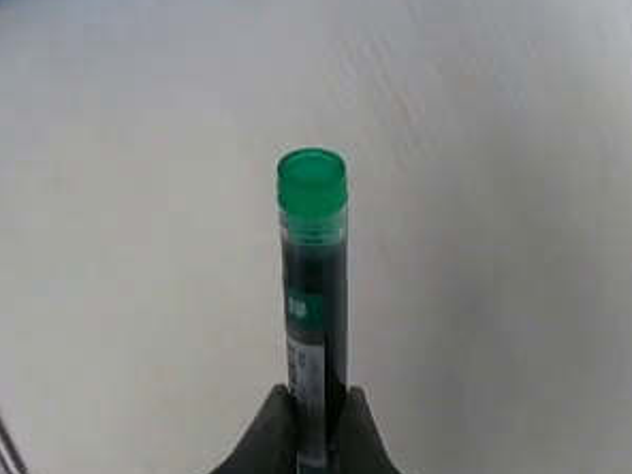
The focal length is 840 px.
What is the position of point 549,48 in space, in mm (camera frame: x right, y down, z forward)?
(76, -61, 272)

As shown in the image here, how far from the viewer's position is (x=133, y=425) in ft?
1.196

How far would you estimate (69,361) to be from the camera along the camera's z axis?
372 millimetres

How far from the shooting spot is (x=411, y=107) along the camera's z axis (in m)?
0.294

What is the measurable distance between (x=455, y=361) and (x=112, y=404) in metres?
0.158

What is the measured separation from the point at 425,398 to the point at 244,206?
3.96 inches

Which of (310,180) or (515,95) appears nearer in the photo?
(310,180)

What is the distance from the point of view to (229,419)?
0.344 m

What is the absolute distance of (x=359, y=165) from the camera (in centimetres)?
30.4

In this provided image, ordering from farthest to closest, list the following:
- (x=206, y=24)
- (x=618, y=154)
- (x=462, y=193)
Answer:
(x=206, y=24) > (x=462, y=193) > (x=618, y=154)

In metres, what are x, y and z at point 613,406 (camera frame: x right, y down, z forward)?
(0.103, 0.059, 0.281)

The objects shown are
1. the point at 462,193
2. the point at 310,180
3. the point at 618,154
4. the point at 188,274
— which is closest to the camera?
the point at 310,180

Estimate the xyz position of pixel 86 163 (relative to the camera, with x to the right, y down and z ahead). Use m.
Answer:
(-0.094, -0.029, 0.351)

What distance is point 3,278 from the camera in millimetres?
379

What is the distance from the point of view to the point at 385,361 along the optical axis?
31.2cm

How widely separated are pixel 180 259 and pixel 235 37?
0.089 meters

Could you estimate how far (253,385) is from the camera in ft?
1.106

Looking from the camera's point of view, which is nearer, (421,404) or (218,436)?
(421,404)

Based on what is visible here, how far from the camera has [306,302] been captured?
0.119 metres

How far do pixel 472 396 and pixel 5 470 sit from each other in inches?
9.16

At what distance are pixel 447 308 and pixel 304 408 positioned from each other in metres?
0.177

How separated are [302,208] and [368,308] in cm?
20.4

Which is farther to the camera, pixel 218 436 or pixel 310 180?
pixel 218 436
